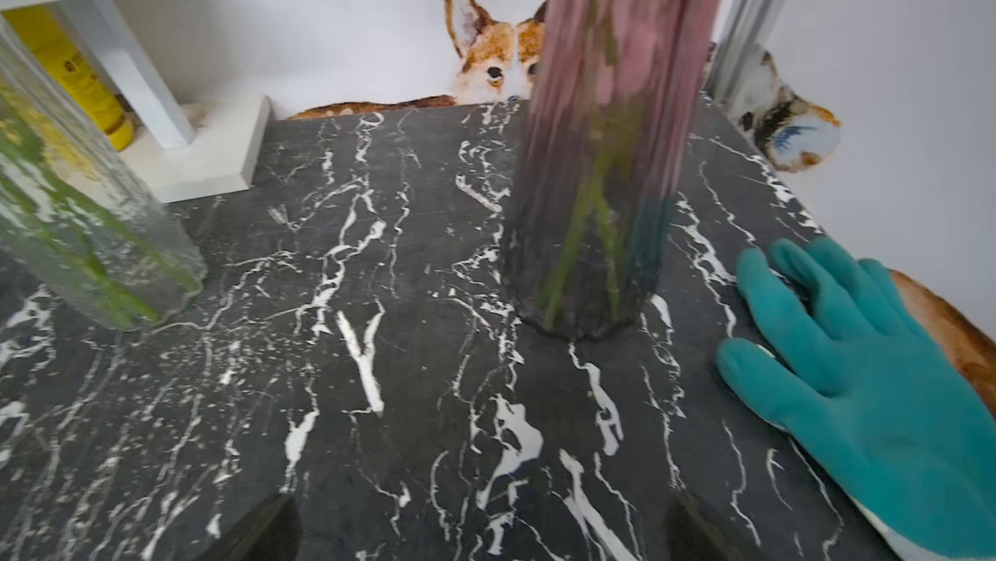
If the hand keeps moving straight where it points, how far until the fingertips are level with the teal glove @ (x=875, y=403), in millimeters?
97 millimeters
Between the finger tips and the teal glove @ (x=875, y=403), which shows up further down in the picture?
the finger tips
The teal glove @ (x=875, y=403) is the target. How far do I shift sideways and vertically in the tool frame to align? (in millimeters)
206 millimeters right; 54 millimeters down
